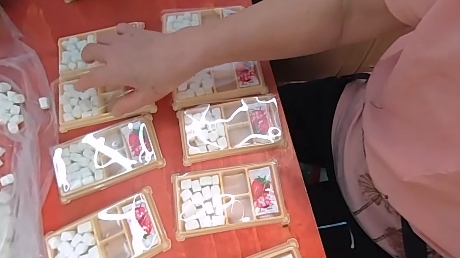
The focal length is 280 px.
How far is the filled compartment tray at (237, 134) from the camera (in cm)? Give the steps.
Edges: (180, 137), (279, 117)
Actual size: about 13.8 cm
Size in pixels = sqrt((279 - 180)^2 + (137 - 117)^2) = 101 px
Distance from the camera = focal length * actual size / size in pixels = 280 * 13.8 / 101 = 38.3 cm
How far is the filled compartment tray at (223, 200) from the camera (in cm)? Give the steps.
Edges: (174, 208), (282, 191)
Actual size: about 13.6 cm
Size in pixels = sqrt((282 - 174)^2 + (208 - 191)^2) = 109 px
Distance from the camera = focal length * actual size / size in pixels = 280 * 13.6 / 109 = 34.9 cm
